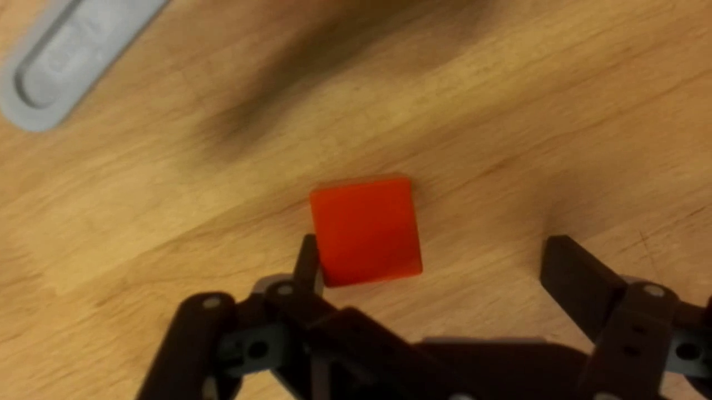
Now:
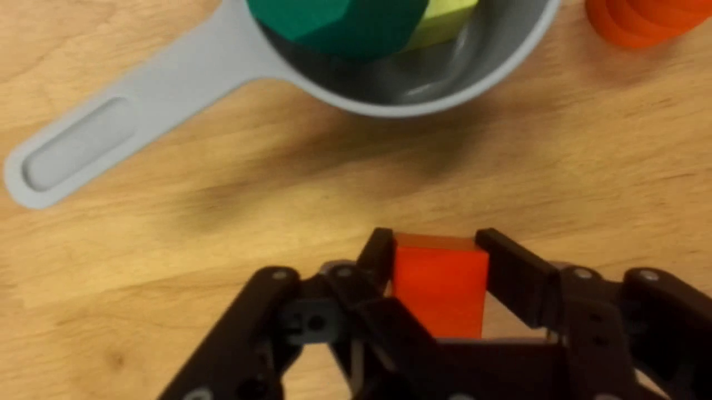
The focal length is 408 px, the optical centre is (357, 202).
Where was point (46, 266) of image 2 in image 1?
[69, 244]
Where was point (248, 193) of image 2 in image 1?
[270, 105]
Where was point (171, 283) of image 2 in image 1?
[210, 227]
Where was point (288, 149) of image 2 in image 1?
[303, 45]
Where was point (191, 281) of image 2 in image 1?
[231, 220]
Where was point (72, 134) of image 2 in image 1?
[61, 27]
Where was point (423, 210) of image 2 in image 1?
[465, 76]
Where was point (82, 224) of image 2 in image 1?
[96, 187]
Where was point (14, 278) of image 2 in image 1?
[37, 266]
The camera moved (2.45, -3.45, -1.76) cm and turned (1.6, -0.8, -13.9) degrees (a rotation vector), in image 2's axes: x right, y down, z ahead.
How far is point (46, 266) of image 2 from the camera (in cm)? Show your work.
Same point in image 1: (69, 244)
Lens distortion: small
Without the rotation = (69, 244) rotated by (-1.6, 0.8, 13.9) degrees = (74, 186)
Shift in y = 186 - 266 = -80 px
Pixels from centre = 186 - 202 = -16 px
Depth = (focal length * move down - pixels from centre * move ahead) / shift = (408 * (-3.45) - (-16) * (-1.76)) / (-80) = (-1407.6 - 28.16) / (-80) = -1435.76 / (-80) = 17.9 cm
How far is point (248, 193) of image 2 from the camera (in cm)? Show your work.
Same point in image 1: (270, 105)
Lens distortion: small
Without the rotation = (270, 105) rotated by (-1.6, 0.8, 13.9) degrees = (301, 100)
Shift in y = 100 - 193 = -93 px
Pixels from centre = 100 - 202 = -102 px
Depth = (focal length * move down - pixels from centre * move ahead) / shift = (408 * (-3.45) - (-102) * (-1.76)) / (-93) = (-1407.6 - 179.52) / (-93) = -1587.12 / (-93) = 17.1 cm
